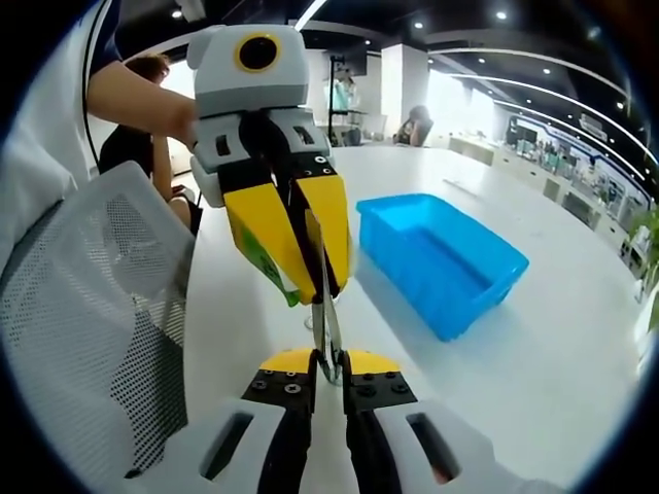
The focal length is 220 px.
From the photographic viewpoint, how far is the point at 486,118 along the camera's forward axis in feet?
11.774

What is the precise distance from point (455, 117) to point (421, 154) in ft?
14.581

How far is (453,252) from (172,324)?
1.084ft

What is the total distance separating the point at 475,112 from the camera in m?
3.527

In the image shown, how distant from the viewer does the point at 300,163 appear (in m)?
0.096

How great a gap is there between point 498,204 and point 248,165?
0.547m

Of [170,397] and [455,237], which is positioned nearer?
[170,397]

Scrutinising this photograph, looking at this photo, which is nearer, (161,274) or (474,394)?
(474,394)

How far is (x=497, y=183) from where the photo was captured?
56.3 centimetres

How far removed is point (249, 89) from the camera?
0.100 metres

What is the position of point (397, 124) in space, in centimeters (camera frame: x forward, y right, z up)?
(339.2, 123.4, 237.0)

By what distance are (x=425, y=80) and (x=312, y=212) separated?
4843mm

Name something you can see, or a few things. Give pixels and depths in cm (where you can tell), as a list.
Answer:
- container (453, 298): 13.2 cm
- thin metal tweezers (327, 324)

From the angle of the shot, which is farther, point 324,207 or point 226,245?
point 226,245

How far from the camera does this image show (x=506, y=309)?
16.8 centimetres

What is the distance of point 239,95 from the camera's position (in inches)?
3.95

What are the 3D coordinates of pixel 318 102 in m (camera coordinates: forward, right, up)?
(3.268, -0.224, 2.712)

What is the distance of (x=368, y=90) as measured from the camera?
10.851 ft
